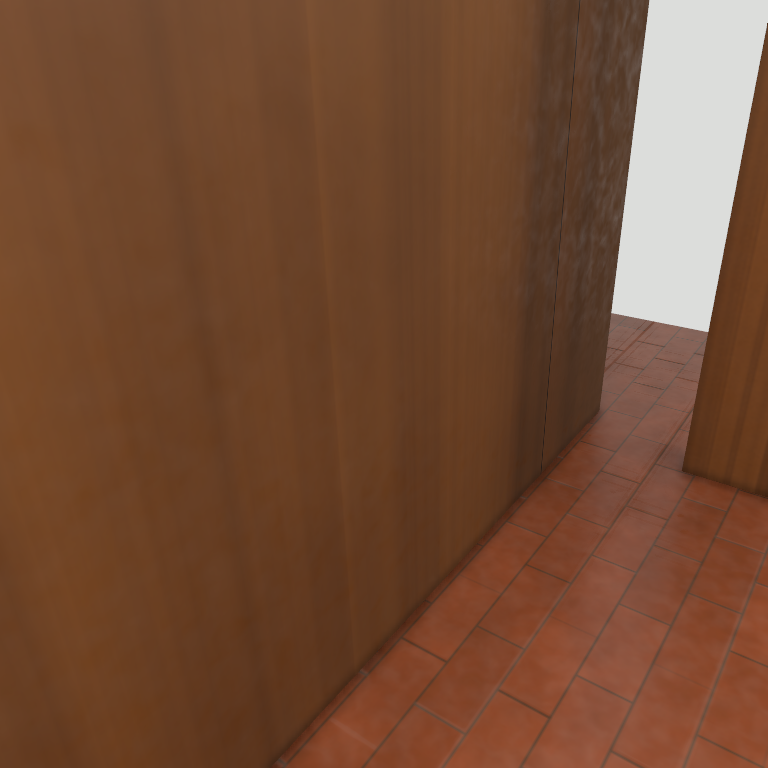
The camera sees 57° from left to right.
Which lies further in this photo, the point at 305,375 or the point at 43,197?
the point at 305,375

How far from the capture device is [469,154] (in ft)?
4.422

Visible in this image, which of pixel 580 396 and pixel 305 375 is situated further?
pixel 580 396

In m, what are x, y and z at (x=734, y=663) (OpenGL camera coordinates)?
(0.741, -0.591, -1.497)

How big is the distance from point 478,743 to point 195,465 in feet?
2.680

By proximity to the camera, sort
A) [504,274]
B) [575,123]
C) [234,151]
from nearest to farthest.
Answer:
[234,151]
[504,274]
[575,123]

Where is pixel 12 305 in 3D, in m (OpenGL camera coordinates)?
(-0.374, 0.079, -0.714)

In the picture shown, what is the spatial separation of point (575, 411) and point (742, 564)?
0.672 metres

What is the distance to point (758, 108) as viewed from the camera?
1650 mm

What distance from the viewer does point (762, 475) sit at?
1983 millimetres

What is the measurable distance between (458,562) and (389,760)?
561 millimetres

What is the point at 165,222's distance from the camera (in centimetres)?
83.6

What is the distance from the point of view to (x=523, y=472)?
2.011 meters

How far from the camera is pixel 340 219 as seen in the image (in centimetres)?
109.1

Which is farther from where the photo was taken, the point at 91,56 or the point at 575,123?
the point at 575,123

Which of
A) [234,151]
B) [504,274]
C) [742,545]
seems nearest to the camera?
[234,151]

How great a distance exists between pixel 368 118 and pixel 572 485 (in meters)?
1.350

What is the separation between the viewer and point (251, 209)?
0.939 metres

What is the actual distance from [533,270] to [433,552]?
0.717m

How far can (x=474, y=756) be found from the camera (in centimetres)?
132.9

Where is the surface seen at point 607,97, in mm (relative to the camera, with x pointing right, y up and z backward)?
(576, 738, -1823)

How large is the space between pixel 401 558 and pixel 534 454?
2.197ft

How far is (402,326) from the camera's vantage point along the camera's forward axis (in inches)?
51.52
